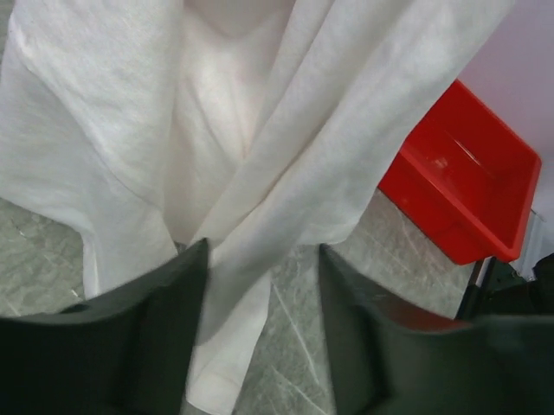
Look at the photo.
The depth of pixel (386, 214) is 462 millimeters.
The z-distance from the camera to pixel (120, 344) is 68 millimeters.
The camera sees pixel (459, 206) at a depth of 408 millimeters.
The photo places pixel (61, 287) at a depth of 267 millimeters.
The distance from the camera to pixel (492, 165) is 602 millimeters.
